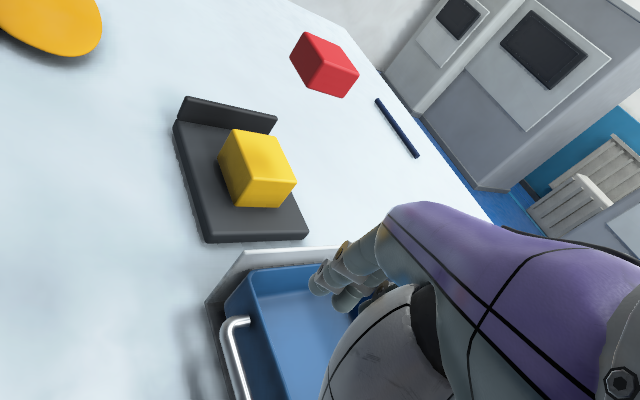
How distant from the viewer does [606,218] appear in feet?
8.316

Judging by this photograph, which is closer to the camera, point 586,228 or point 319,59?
point 319,59

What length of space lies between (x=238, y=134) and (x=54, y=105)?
17.4 centimetres

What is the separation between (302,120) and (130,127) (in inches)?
11.22

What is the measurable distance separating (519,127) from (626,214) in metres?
0.932

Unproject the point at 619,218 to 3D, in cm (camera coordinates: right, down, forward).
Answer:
(197.9, 12.2, 247.1)

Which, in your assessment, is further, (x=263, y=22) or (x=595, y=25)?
(x=595, y=25)

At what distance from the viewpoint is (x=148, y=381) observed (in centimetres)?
25.4

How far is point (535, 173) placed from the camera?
4.062 m

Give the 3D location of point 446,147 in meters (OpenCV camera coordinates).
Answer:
(1.143, -0.475, 3.380)

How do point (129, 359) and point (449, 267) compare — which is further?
point (129, 359)

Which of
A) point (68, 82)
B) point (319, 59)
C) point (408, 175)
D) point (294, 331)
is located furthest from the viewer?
point (408, 175)

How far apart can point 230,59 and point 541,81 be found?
2902mm

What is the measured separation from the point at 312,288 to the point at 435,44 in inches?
141.15

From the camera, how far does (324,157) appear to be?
0.578 metres

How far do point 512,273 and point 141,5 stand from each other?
662 millimetres

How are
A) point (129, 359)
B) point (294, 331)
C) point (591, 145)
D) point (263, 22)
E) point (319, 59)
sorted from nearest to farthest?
point (129, 359), point (319, 59), point (294, 331), point (263, 22), point (591, 145)

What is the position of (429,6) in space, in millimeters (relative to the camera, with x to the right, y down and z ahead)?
(1022, -1806, 3490)

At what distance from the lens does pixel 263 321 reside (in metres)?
0.260

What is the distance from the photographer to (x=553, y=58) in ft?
8.951

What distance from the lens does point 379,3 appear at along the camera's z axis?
3245mm

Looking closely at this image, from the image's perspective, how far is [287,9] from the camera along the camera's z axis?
95.6 cm

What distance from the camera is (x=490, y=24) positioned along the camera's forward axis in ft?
9.811
